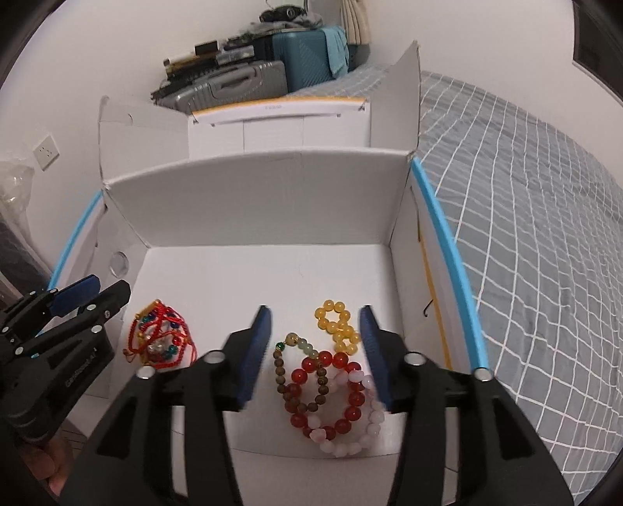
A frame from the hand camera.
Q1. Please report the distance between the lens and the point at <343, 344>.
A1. Approx. 20.2 cm

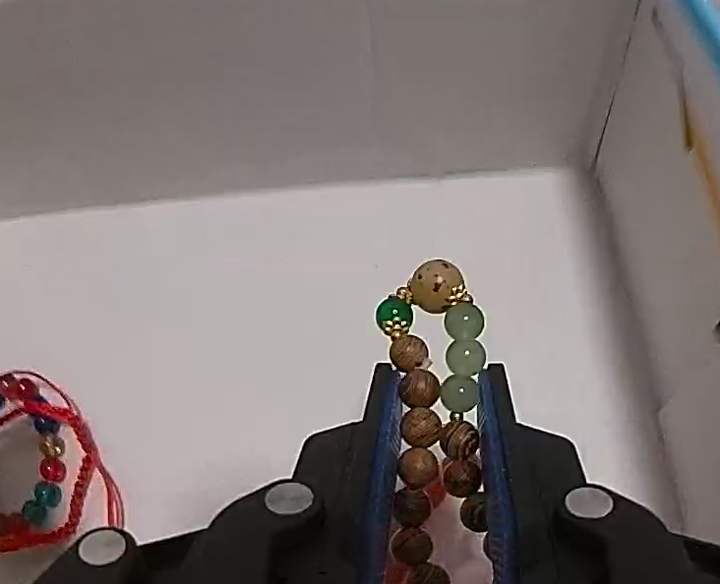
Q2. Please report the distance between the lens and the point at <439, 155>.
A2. Approx. 24.7 cm

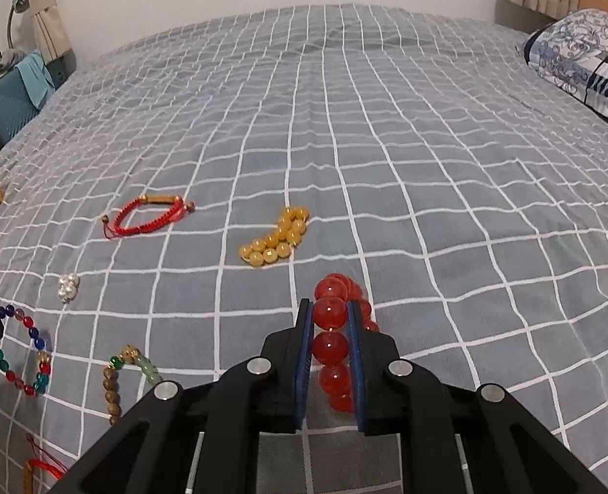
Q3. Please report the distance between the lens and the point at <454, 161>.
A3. Approx. 26.6 cm

